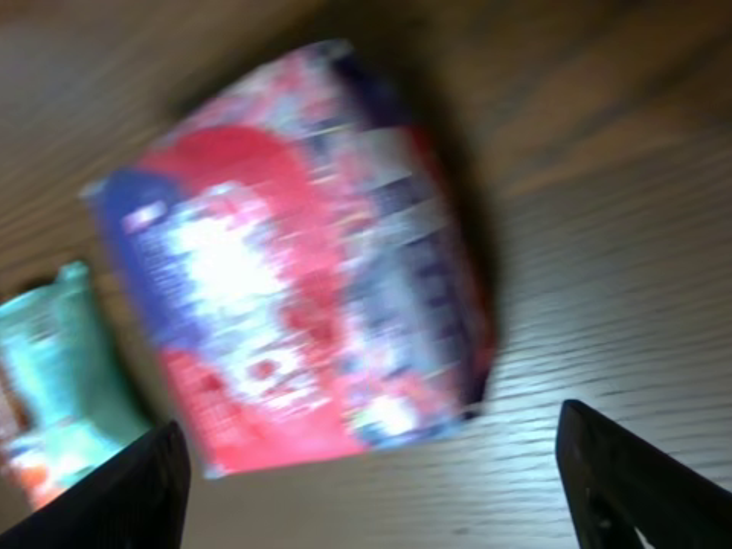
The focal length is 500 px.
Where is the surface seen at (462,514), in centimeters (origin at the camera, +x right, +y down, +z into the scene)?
(4.3, 10.6, 21.9)

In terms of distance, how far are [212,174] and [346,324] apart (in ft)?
0.200

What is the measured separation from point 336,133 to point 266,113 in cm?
2.3

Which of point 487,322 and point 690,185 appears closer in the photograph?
point 690,185

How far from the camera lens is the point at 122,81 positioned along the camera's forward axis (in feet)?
0.755

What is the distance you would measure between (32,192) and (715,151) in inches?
12.80

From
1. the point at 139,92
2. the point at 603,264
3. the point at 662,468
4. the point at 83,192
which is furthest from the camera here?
the point at 83,192

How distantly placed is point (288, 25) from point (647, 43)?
0.124 m

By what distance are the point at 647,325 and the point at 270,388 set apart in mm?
128

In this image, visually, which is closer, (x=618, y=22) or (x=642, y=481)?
(x=642, y=481)

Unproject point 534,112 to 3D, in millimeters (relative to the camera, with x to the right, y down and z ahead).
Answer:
(55, -53, 163)

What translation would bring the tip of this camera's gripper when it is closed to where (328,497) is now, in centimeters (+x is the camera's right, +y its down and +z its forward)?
(-1.7, 7.9, 15.6)

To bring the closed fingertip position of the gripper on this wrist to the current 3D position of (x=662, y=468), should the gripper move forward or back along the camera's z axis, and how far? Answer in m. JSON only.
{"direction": "back", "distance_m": 0.026}

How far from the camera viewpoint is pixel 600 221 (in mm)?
164

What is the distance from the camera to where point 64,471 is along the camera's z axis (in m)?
0.289

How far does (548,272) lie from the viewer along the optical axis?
0.575ft

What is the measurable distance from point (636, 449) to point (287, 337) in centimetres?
10.4

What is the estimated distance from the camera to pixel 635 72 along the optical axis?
0.148 meters

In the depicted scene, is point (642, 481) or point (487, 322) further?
point (487, 322)

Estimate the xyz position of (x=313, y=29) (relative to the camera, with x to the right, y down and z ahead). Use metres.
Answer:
(-0.020, -0.092, 0.185)

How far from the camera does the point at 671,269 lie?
159 mm

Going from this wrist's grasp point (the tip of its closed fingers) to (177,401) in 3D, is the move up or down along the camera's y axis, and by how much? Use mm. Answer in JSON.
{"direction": "down", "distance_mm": 38}

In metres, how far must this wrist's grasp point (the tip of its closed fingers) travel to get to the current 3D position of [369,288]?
0.057

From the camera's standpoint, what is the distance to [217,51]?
205mm

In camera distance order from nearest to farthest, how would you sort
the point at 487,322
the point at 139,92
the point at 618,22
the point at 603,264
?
the point at 618,22 → the point at 603,264 → the point at 487,322 → the point at 139,92

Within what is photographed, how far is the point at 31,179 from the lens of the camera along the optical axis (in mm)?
278

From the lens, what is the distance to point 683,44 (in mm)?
142
